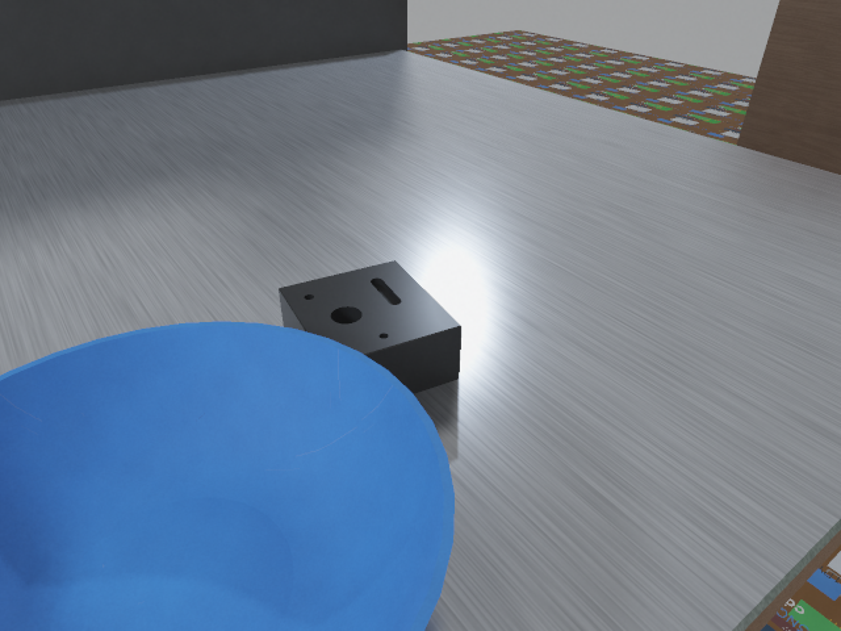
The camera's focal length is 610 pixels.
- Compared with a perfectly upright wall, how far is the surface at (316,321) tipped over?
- Approximately 90°.
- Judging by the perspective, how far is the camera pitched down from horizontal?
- Approximately 34°.
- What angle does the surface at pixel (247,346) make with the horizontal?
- Approximately 66°.
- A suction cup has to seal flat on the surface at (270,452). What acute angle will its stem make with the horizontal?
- Approximately 54°.
